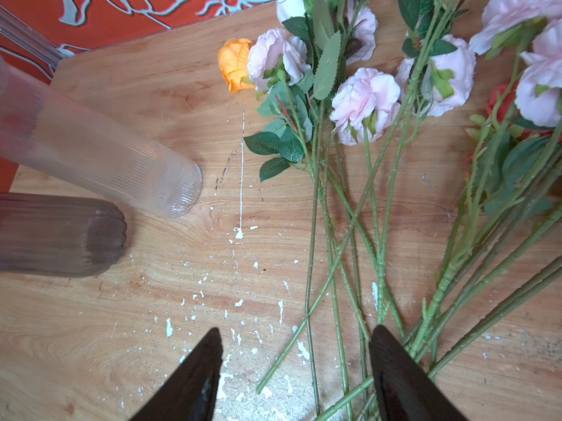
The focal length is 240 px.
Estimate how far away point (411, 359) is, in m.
0.07
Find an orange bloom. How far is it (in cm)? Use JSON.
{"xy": [234, 53], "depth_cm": 31.3}
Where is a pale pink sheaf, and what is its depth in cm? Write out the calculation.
Location: (274, 44)
Edges: (247, 63), (306, 52)
Size in pixels = √((306 - 247)² + (63 - 52)²) = 60 px
True size ≈ 7.2 cm
Distance from the camera = focal length · true size / size in pixels = 240 · 7.2 / 60 = 28.8 cm
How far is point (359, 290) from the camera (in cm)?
24.0
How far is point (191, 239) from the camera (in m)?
0.32
